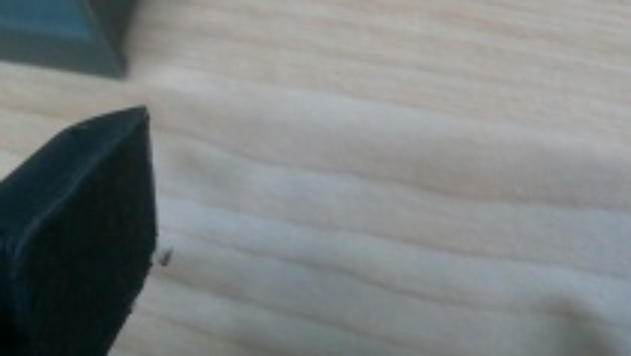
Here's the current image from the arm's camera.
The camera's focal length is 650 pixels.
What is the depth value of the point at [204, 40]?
It's 0.152 meters away.

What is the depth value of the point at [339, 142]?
It's 0.136 meters away.

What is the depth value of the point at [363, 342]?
It's 0.117 meters away.

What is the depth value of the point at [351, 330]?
It's 0.119 meters away.

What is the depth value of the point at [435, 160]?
It's 0.133 meters away.

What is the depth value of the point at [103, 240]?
It's 0.080 meters away.

